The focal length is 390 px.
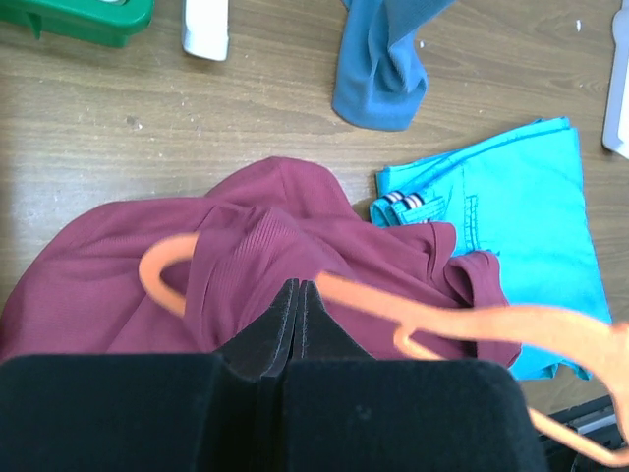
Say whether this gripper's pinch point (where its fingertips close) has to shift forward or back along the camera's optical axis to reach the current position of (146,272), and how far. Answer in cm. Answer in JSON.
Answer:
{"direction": "forward", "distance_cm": 5.4}

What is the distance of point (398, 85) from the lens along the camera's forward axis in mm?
310

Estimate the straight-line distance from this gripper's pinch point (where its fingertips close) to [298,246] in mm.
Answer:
48

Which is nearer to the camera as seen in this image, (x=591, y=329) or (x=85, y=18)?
(x=591, y=329)

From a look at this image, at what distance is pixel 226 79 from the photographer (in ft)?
0.97

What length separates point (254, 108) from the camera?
30.6 centimetres

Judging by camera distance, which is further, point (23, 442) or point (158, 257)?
point (158, 257)

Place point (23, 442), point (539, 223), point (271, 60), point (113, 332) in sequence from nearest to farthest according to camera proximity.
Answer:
point (23, 442) → point (113, 332) → point (271, 60) → point (539, 223)

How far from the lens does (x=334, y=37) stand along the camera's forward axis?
338 mm

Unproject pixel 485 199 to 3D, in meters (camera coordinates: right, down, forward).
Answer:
(0.162, -0.040, 0.370)

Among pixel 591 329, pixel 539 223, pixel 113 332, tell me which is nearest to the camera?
pixel 591 329

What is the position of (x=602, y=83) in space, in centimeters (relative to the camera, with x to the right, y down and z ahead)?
(38.2, -21.1, 50.9)

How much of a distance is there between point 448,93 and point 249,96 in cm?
21.2

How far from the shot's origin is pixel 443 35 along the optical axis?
0.39m

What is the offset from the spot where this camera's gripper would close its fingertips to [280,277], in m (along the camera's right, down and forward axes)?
(-0.011, -0.001, 0.039)

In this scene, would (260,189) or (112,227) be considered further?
(260,189)

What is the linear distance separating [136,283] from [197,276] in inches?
2.79

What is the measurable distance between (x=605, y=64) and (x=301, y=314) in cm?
62.1

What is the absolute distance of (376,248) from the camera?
294mm

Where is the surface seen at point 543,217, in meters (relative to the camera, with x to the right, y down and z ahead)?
(0.243, -0.025, 0.410)

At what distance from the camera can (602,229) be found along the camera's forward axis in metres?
0.51

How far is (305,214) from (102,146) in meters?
0.15

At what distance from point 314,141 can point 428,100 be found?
136 mm

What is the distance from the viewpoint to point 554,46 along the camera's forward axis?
1.534ft

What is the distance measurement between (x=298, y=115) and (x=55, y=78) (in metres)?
0.17

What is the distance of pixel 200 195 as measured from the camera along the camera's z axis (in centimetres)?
28.9

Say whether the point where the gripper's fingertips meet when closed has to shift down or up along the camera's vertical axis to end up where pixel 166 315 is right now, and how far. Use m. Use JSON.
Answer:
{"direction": "down", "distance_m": 0.027}
